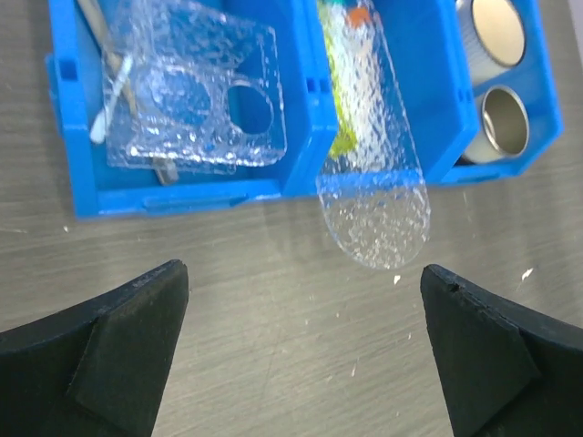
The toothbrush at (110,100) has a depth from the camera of 28.2 centimetres.
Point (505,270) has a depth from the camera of 50.1 centimetres.
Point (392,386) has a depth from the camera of 39.6 centimetres.
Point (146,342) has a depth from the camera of 11.2 centimetres.
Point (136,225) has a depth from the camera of 30.9 centimetres.
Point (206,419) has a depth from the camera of 31.2 centimetres.
